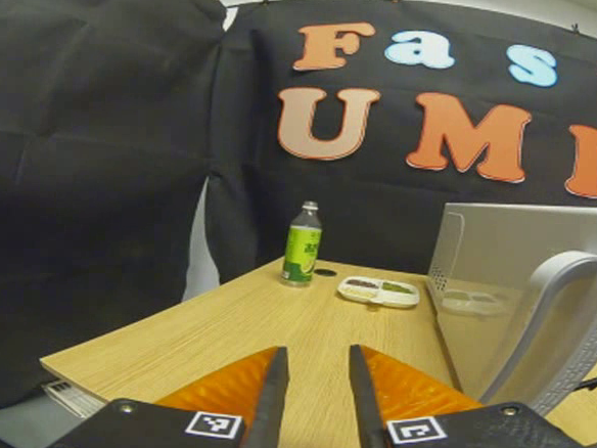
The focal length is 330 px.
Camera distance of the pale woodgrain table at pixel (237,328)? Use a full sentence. The estimated depth of the pale woodgrain table at pixel (237,328) from the camera is 16.4 inches.
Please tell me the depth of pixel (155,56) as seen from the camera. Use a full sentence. Measured from the camera, pixel (155,56) is 31.6 inches away.
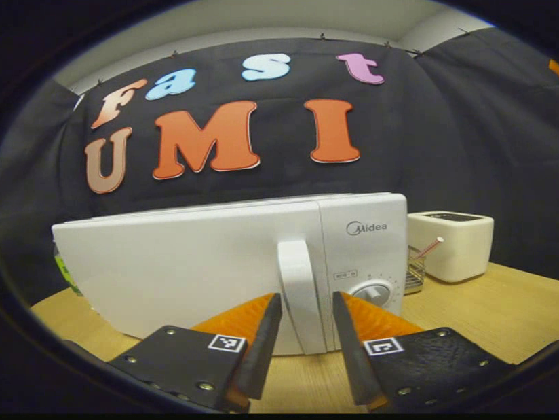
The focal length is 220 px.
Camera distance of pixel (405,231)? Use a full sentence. The estimated depth of pixel (405,231) from the camera is 6.1 inches.
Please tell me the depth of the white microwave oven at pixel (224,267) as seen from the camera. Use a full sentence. Measured from the camera, the white microwave oven at pixel (224,267) is 6.3 inches away.
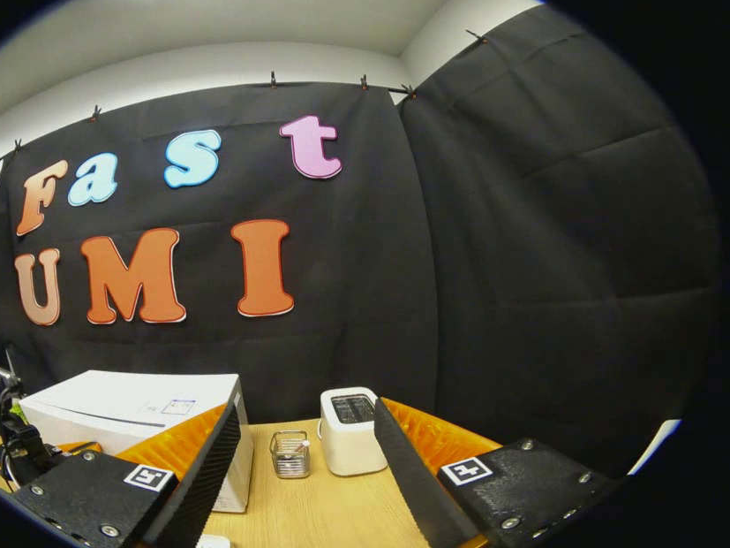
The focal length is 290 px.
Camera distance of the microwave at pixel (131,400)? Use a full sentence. The estimated depth of the microwave at pixel (131,400) from the camera is 12.2 inches.
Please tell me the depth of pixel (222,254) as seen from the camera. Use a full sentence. Measured from the camera, pixel (222,254) is 27.3 inches away.
